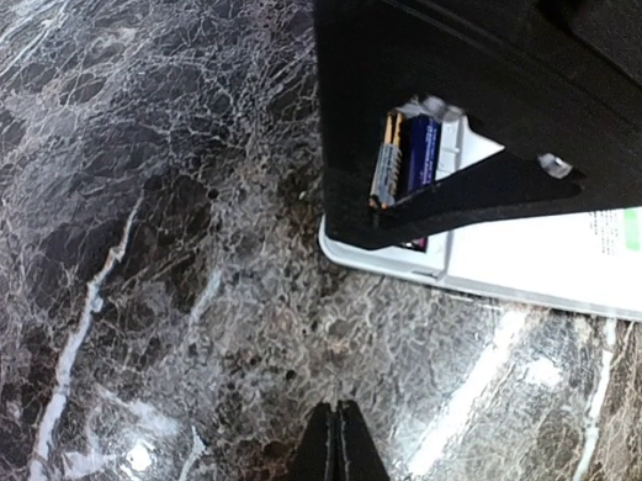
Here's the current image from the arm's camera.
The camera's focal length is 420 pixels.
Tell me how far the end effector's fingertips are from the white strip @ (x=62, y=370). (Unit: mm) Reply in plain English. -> Something like 85 millimetres.
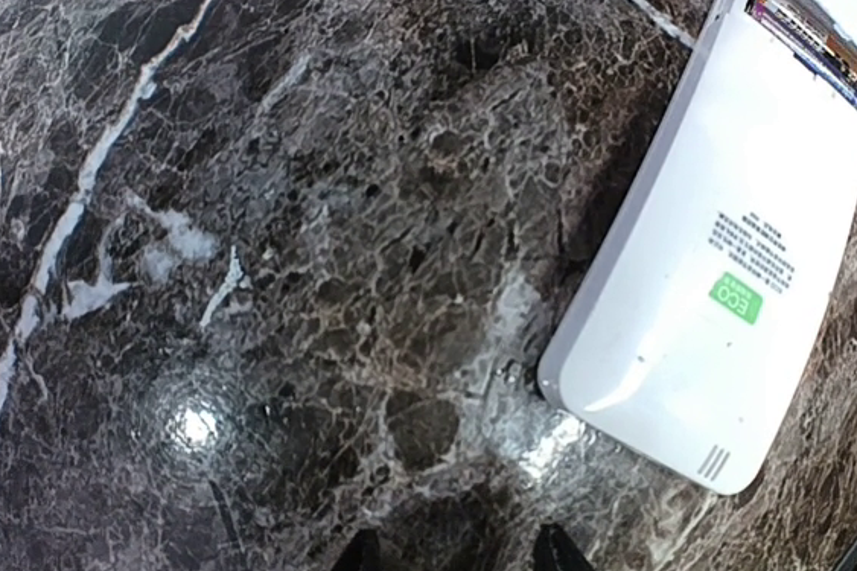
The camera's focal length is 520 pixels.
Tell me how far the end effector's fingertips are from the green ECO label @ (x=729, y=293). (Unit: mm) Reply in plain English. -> Something like 74 millimetres.
